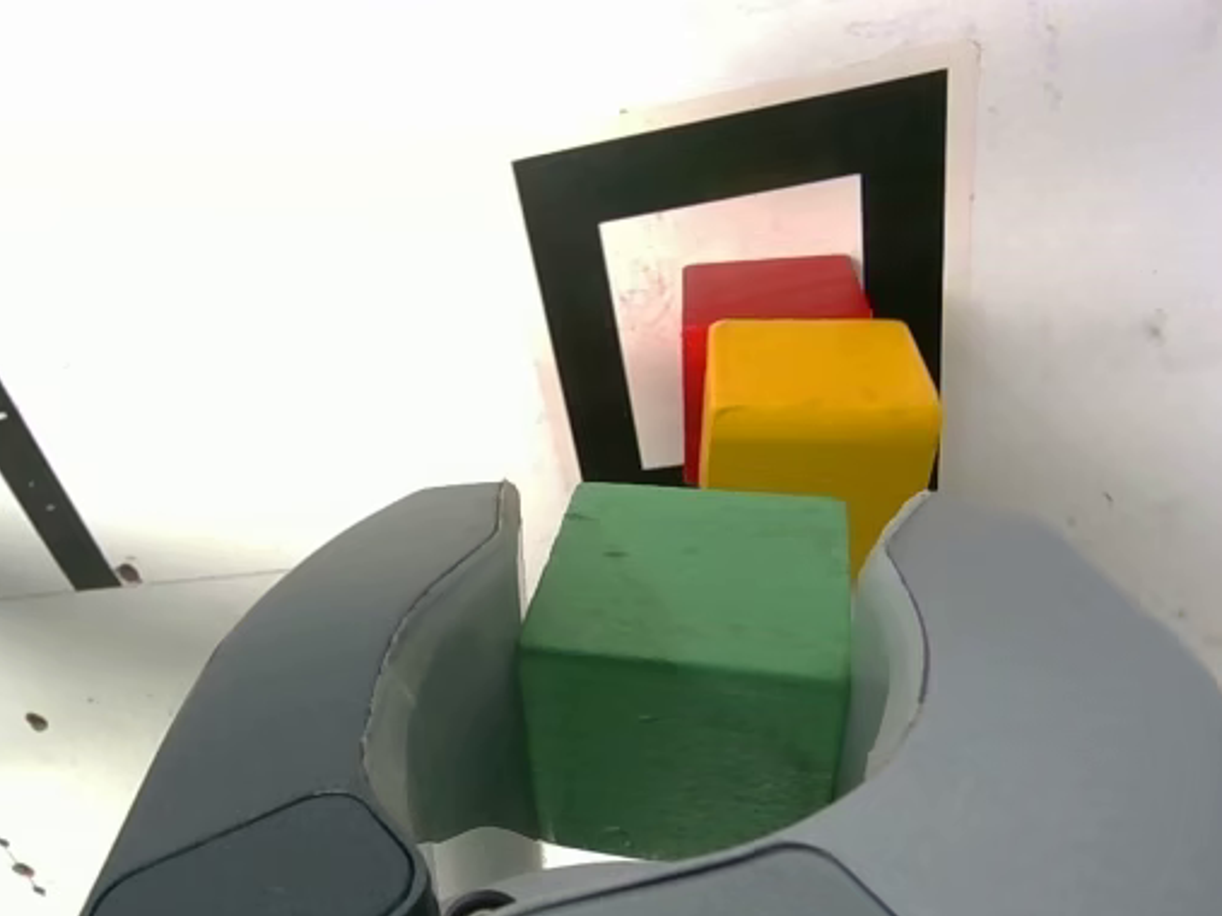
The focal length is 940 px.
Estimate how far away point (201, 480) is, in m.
0.297
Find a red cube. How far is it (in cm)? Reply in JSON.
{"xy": [782, 288], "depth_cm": 21.5}
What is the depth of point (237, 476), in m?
0.293
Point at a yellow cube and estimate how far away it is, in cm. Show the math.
Location: (820, 408)
Opposite edges: (702, 435), (933, 451)
Size in pixels = sqrt((933 - 702)^2 + (451 - 435)^2) = 232 px
Physical size: about 3.9 cm
Distance = focal length * physical size / size in pixels = 940 * 3.9 / 232 = 15.8 cm
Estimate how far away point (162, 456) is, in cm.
29.3
